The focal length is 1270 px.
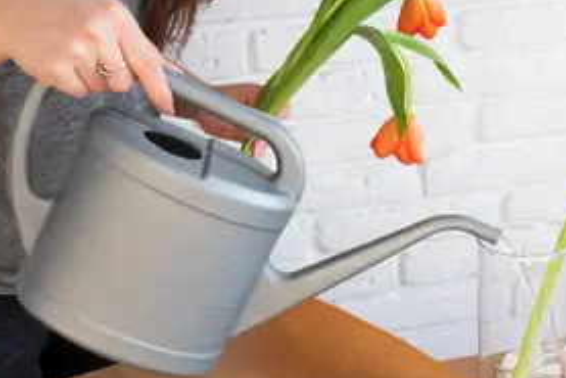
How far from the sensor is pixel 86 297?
66 centimetres

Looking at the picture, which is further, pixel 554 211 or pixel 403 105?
pixel 554 211

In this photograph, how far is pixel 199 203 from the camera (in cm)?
63

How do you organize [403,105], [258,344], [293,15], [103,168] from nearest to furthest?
[103,168] < [403,105] < [258,344] < [293,15]

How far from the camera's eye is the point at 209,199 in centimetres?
63

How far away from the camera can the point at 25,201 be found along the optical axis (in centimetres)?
68

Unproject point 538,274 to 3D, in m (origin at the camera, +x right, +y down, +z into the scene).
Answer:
(0.17, 0.06, 0.81)

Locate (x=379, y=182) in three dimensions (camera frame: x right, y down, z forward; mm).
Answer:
(102, -7, 1348)

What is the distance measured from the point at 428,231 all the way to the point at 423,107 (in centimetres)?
61

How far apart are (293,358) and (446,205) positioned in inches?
16.2

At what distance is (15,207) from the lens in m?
0.69

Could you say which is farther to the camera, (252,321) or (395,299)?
(395,299)

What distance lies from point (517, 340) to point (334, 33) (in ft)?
0.79

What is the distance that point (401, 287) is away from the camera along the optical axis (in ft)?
4.60

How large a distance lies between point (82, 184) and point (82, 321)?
7cm

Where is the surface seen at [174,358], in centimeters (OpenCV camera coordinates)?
(-6, 9, 67)

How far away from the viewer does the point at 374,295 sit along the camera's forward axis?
1.40 metres

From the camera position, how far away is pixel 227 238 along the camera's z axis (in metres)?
0.65

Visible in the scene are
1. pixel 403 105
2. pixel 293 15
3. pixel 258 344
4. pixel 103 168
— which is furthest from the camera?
pixel 293 15

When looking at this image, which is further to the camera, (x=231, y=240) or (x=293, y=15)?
(x=293, y=15)

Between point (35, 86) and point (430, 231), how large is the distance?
23 centimetres

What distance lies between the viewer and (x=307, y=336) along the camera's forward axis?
1046 millimetres

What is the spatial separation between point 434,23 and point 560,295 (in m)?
0.22
